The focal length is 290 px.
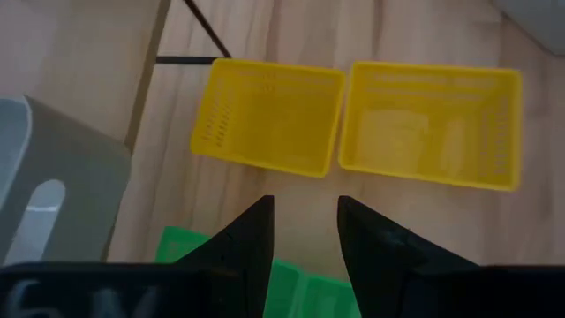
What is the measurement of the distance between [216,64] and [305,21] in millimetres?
140

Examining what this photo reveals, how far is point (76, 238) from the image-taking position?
186mm

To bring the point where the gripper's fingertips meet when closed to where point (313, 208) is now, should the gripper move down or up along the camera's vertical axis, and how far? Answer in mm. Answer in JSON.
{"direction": "down", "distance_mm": 34}

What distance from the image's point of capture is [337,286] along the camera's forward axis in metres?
0.251

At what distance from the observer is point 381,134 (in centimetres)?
32.4

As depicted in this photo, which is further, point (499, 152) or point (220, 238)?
point (499, 152)

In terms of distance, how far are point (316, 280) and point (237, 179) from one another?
0.499 feet

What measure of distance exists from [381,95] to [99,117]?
278mm

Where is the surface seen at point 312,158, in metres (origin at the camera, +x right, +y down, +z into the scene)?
(0.032, -0.004, 0.332)

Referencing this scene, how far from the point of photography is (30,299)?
3.4cm

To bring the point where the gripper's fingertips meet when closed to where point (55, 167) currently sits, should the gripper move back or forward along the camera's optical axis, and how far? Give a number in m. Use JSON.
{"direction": "forward", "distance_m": 0.052}

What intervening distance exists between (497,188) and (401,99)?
132mm

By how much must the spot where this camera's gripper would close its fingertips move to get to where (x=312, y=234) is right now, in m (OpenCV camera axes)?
(0.021, 0.062, 0.208)

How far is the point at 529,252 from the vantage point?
27.5 centimetres

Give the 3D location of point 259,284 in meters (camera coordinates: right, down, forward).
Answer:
(-0.007, 0.033, 0.076)

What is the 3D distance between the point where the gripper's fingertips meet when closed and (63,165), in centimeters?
15.3

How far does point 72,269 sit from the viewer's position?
1.33 inches

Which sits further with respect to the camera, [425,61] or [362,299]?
[425,61]

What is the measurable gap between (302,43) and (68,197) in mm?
308

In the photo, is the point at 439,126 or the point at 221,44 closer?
the point at 439,126

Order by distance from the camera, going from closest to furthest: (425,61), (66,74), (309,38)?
(66,74) < (425,61) < (309,38)

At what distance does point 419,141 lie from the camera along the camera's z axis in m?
0.314

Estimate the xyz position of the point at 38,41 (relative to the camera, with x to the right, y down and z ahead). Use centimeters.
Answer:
(-22.6, -11.1, 26.0)

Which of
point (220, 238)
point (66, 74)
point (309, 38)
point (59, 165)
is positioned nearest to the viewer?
point (220, 238)

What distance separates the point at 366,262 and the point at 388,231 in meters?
0.012

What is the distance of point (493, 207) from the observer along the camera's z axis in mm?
290

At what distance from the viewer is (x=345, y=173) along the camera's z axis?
32.6 centimetres
